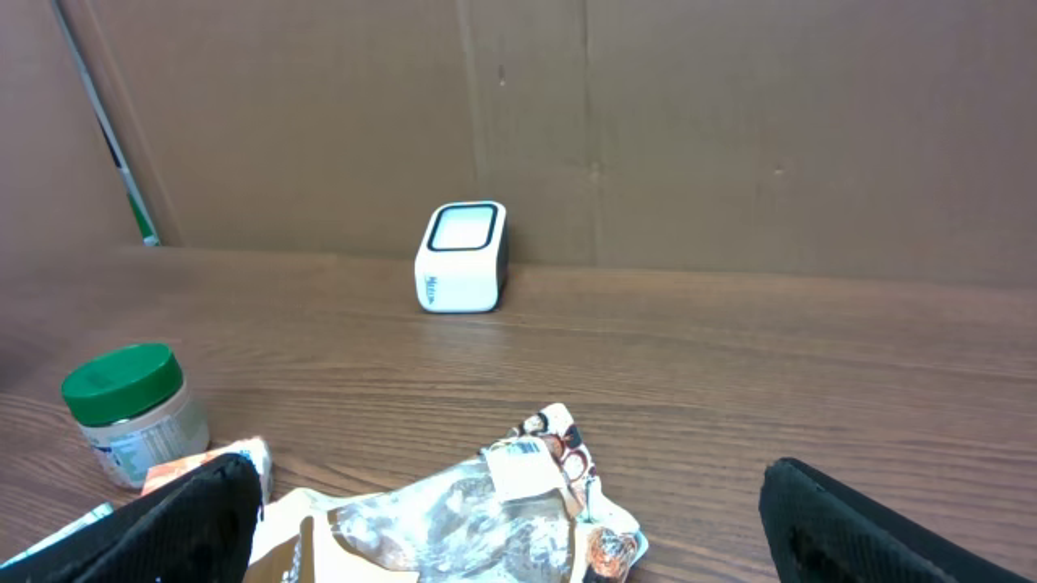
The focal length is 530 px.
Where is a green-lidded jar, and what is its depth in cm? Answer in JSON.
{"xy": [138, 413], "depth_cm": 34.5}
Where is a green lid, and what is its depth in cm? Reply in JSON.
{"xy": [132, 378], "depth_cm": 34.8}
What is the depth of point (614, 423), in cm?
38.3
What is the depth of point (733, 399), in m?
0.394
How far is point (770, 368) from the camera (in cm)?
42.2
